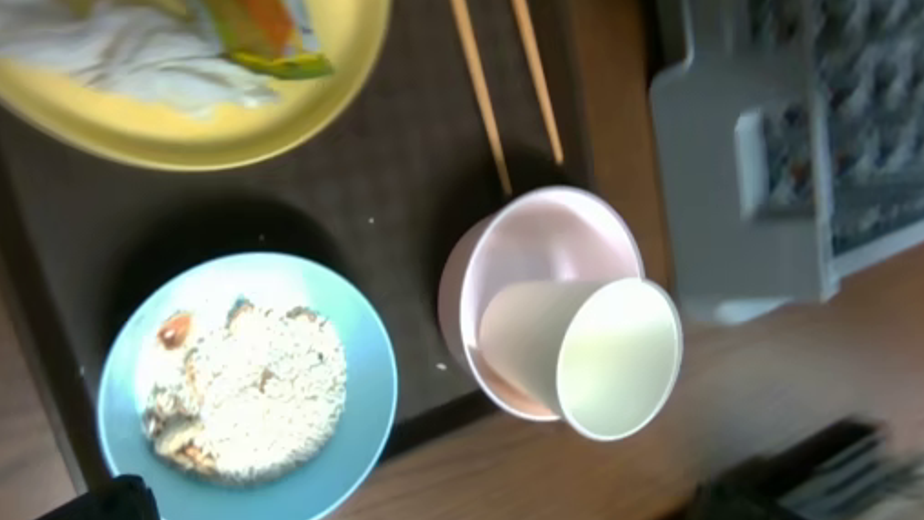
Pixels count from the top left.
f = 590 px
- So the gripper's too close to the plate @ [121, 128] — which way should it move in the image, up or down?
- down
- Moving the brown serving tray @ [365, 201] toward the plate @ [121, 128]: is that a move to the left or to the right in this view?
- left
